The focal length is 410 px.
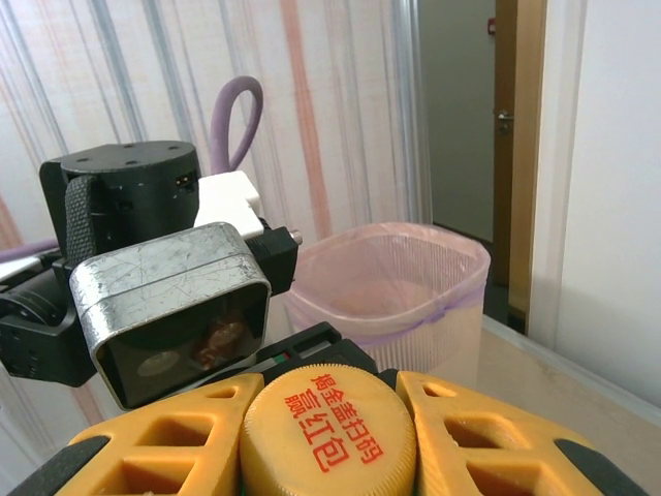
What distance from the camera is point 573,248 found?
741mm

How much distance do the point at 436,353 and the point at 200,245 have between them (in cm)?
42.4

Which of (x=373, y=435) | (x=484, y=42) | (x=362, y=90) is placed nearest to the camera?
(x=373, y=435)

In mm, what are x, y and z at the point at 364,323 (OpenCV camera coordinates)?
(38, 83, 431)

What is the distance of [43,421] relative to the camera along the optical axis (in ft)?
2.319

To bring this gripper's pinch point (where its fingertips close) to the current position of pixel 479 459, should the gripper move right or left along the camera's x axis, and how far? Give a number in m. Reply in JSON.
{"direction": "right", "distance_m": 0.021}

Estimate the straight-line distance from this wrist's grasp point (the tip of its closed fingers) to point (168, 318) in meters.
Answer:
0.044

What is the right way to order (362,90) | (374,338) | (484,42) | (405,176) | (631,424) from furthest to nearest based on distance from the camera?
(484,42), (405,176), (362,90), (631,424), (374,338)

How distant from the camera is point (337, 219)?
0.877 m

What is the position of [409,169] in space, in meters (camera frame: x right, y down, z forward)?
(0.183, -0.169, 0.913)

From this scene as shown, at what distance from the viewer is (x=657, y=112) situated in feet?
1.837

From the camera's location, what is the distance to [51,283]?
22.2cm

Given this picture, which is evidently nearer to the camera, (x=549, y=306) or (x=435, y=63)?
(x=549, y=306)

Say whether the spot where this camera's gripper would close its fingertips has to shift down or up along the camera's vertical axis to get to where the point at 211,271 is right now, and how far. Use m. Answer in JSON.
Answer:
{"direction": "up", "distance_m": 0.027}

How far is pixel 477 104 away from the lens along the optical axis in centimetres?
245.2

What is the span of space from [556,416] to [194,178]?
0.685 metres

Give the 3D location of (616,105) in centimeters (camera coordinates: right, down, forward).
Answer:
(43.2, -20.9, 60.5)

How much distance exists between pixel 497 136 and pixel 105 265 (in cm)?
226.1

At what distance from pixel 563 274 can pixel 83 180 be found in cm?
83.3

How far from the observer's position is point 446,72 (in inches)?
102.77

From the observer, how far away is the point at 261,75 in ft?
2.365

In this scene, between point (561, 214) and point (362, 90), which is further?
point (362, 90)

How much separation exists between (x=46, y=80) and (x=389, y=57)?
0.603m

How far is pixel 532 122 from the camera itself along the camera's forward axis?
2.385ft

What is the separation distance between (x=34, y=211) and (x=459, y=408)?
2.378 feet

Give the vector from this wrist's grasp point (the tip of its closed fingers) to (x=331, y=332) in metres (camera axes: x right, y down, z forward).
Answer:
(0.001, 0.003, 0.080)

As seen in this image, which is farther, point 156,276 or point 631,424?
point 631,424
